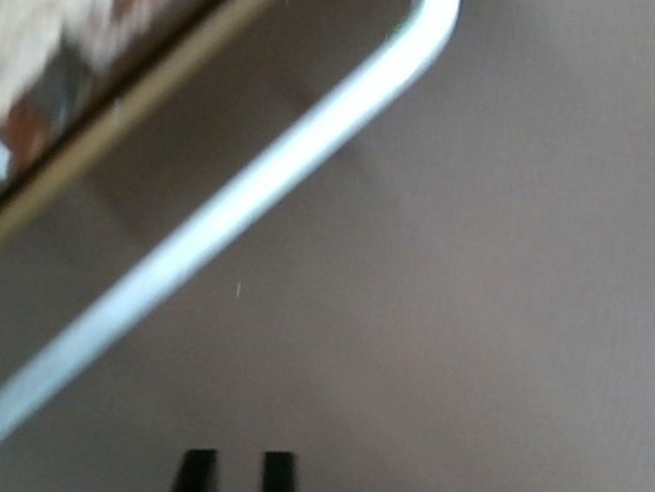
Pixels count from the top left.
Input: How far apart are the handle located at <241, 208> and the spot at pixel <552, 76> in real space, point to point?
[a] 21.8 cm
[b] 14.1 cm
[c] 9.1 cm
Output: b
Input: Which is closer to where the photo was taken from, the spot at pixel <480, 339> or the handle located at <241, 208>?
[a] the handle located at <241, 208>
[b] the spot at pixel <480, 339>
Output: a
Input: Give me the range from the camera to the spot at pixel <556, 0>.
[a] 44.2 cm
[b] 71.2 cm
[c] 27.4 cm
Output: c
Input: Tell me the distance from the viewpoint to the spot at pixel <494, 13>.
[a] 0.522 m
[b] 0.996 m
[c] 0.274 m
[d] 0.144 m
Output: c
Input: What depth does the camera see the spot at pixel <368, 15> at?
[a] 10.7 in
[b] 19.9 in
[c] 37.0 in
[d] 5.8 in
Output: a
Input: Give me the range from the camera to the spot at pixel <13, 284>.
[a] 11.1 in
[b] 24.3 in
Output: a
